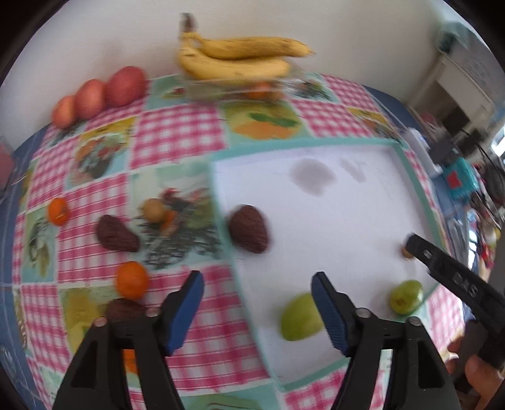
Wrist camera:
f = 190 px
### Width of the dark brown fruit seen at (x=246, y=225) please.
approximately 3.1 centimetres

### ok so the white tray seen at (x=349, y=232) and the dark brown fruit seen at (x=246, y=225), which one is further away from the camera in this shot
the white tray

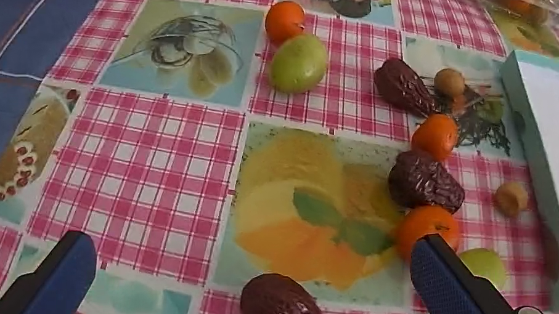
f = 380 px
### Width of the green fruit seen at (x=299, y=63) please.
approximately 4.1 centimetres

